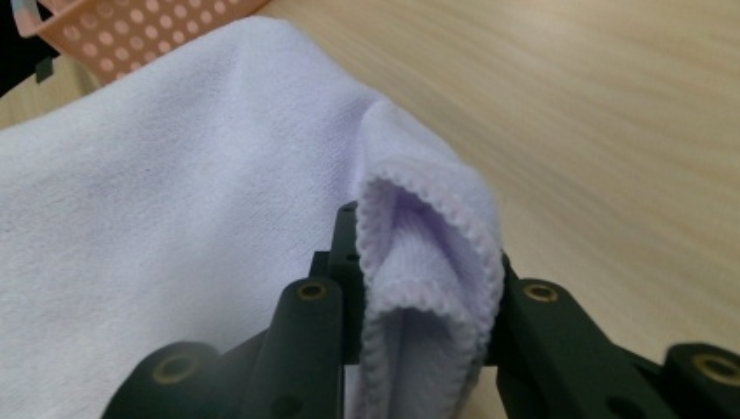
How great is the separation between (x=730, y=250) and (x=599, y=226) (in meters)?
0.046

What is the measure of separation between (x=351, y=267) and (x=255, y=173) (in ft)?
0.280

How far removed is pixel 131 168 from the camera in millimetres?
145

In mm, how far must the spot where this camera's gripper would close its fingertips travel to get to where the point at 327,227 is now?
38

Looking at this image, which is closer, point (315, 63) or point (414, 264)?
point (414, 264)

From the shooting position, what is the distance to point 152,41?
1.053ft

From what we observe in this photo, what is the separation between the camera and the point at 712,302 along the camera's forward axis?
0.144 m

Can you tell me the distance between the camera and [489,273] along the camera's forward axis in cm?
7.2

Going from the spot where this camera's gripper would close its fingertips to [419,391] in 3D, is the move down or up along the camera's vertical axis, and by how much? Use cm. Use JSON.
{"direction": "down", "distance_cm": 3.3}

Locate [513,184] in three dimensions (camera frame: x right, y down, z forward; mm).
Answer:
(73, -13, 192)

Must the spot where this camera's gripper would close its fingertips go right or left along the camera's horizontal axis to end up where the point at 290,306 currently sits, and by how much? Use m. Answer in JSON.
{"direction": "left", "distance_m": 0.023}

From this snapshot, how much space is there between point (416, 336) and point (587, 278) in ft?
0.387

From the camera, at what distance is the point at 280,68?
0.165 m

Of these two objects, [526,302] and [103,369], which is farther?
[103,369]

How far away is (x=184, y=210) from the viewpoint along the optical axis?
14.5cm

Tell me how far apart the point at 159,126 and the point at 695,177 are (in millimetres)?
232

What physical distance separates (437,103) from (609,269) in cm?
13.2

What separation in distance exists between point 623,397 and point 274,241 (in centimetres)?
11.6

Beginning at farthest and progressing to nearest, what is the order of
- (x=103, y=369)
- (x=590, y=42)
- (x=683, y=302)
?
1. (x=590, y=42)
2. (x=683, y=302)
3. (x=103, y=369)

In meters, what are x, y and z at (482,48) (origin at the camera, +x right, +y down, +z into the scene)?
(0.074, -0.105, 0.246)

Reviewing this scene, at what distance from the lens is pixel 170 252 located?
13.8 cm

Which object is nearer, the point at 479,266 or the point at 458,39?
the point at 479,266

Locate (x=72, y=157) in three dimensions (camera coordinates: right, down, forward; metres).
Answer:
(-0.107, -0.018, 0.135)

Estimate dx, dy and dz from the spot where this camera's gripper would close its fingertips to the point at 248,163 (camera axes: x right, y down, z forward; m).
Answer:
(-0.057, -0.025, 0.039)

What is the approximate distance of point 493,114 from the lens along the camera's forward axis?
21.8cm

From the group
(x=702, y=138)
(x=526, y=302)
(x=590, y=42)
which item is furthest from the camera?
(x=590, y=42)

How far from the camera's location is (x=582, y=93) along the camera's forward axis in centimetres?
20.7
